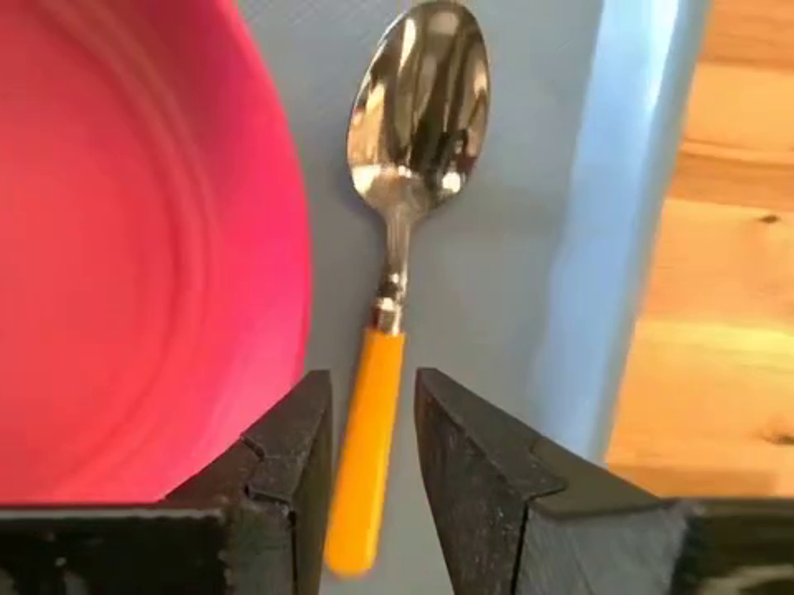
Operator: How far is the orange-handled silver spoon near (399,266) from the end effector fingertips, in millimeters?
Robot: 73 millimeters
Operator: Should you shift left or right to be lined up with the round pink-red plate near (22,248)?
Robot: left
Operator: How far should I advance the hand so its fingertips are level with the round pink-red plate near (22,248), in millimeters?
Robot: 63 millimeters
